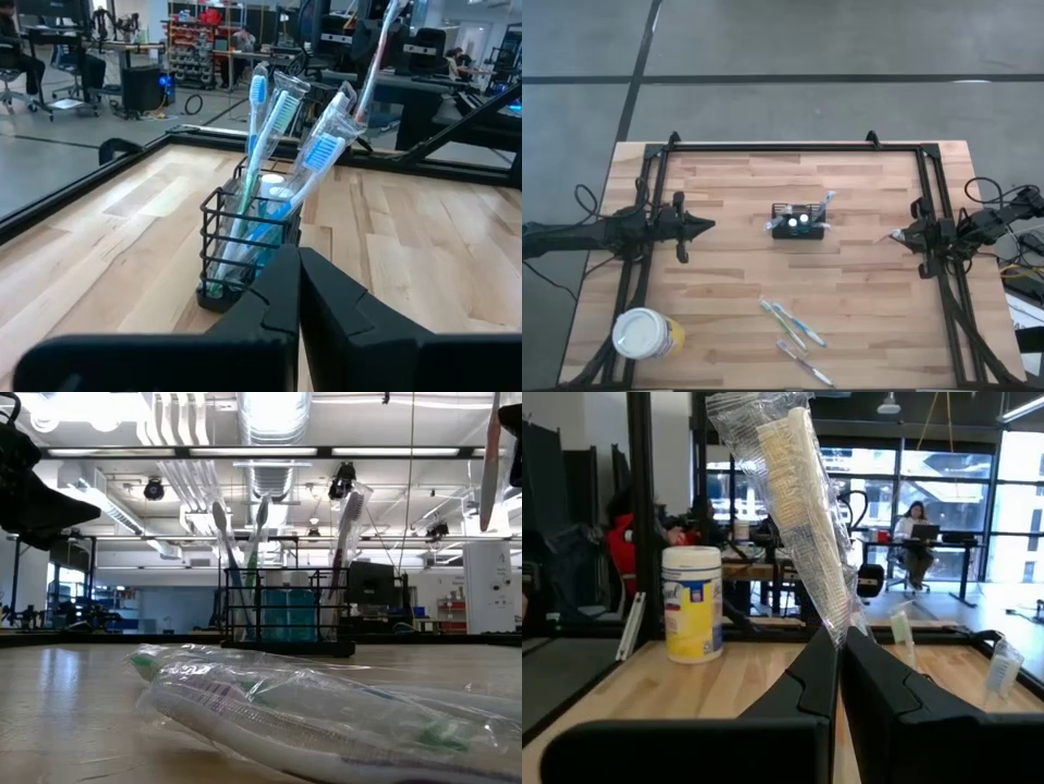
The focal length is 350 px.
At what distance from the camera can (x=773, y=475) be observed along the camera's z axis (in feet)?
0.33

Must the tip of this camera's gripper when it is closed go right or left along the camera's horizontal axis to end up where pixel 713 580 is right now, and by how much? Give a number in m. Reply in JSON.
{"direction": "left", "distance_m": 0.145}

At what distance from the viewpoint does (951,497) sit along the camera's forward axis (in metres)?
4.51

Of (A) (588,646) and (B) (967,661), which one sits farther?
(A) (588,646)

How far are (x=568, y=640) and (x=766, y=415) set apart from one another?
2.710 feet

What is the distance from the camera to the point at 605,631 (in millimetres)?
812

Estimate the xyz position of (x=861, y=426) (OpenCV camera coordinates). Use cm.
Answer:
(102.0, -207.9, 443.5)

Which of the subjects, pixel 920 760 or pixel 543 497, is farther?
pixel 543 497

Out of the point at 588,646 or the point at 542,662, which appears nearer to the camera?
the point at 542,662

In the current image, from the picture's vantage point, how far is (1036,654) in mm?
2584

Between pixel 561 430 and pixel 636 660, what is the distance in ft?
11.92

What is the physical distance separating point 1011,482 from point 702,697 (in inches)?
202.94

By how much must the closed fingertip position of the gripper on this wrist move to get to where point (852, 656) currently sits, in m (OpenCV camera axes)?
(-0.002, -0.001, -0.022)

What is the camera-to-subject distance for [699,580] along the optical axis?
2.101 feet

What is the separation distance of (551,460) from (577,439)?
15.15 inches

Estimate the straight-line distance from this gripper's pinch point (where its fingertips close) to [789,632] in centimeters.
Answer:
69.4

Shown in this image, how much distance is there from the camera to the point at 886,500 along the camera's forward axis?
463.1 centimetres

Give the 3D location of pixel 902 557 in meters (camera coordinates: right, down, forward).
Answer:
(1.466, -0.381, 4.222)

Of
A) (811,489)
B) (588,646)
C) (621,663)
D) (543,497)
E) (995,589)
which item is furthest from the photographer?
(995,589)

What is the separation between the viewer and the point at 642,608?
76.5cm

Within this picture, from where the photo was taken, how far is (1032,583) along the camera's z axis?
4.53 metres

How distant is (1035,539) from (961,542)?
1244 millimetres

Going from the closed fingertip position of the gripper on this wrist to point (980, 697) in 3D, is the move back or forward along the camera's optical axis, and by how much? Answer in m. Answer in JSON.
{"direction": "forward", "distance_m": 0.447}

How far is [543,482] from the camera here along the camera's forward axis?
10.482ft

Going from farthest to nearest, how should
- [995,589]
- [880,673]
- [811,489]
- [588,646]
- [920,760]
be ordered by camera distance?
[995,589] → [588,646] → [811,489] → [880,673] → [920,760]

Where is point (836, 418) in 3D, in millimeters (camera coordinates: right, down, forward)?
(697, -2169, 4445)

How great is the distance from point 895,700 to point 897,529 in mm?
4411
